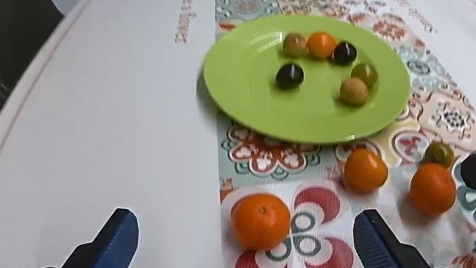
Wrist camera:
Measuring each object's horizontal distance from the right edge of the image, which is farther, the tan round fruit at <352, 89> or the orange at <262, 218>?
Options: the tan round fruit | the orange
=> the orange
Working up from the photo's lower edge, would the tan round fruit at <352, 89> be met sooner than the orange at <262, 218>?
Options: no | yes
=> no
Which of the tan round fruit at <352, 89> or the orange at <262, 218> would a ball rolled straight from the camera at constant speed take longer to hit, if aimed at each in turn?
Options: the tan round fruit | the orange
=> the tan round fruit
Dragging both straight at the camera, does the orange at <262, 218> reach it before the tan round fruit at <352, 89>?
Options: no | yes
=> yes
If a curtain were drawn across the photo starting from the left edge, would the tan round fruit at <352, 89> be hidden before the centre is?
Options: no | yes
=> no
